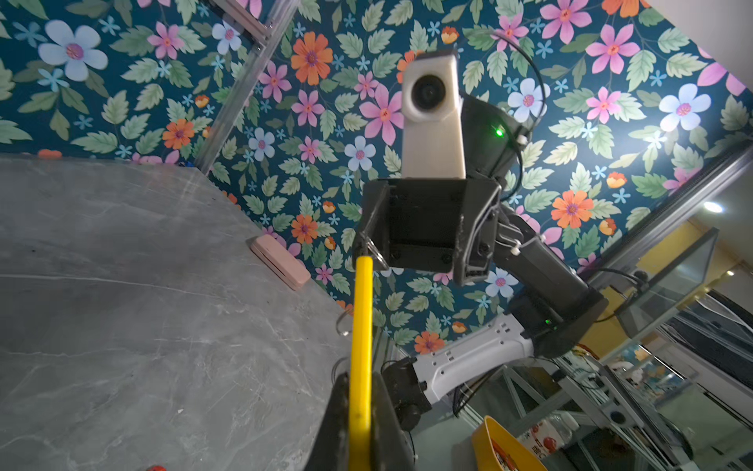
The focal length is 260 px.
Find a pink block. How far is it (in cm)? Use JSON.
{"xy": [281, 261], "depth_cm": 66.8}
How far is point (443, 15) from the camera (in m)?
0.63
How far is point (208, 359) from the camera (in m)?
0.41
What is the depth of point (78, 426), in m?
0.27
